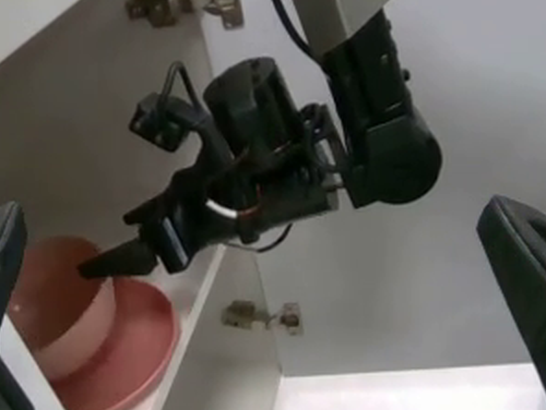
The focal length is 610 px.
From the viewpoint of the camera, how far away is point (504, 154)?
651 mm

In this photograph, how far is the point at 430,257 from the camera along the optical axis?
2.389 ft

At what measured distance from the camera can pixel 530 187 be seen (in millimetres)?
673

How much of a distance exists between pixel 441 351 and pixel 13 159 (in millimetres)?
606

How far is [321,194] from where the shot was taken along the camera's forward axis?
0.455 m

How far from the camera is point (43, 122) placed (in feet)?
2.226

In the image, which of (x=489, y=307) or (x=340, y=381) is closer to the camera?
(x=489, y=307)

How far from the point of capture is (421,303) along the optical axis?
76.7cm

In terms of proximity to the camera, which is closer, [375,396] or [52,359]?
[52,359]

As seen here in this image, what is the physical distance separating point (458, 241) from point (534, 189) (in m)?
0.096

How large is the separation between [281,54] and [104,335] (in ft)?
1.027

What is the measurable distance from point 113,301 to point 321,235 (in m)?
0.288

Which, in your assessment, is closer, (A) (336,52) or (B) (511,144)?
(A) (336,52)

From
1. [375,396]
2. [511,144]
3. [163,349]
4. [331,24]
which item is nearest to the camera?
[331,24]

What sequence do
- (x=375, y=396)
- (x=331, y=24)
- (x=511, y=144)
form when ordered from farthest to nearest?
(x=375, y=396) → (x=511, y=144) → (x=331, y=24)

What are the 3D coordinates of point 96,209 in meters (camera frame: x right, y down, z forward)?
(-0.219, 0.006, 0.731)

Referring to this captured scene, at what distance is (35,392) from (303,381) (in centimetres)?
71.2

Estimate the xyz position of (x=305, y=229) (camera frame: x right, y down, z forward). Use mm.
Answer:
(35, 30, 712)

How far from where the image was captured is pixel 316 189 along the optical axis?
0.455 meters

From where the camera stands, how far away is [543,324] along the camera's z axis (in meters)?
0.109

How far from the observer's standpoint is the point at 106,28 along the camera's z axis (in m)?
0.598

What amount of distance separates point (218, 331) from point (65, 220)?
0.838ft

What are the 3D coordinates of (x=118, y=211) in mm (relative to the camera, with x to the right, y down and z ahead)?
(-189, 8, 722)
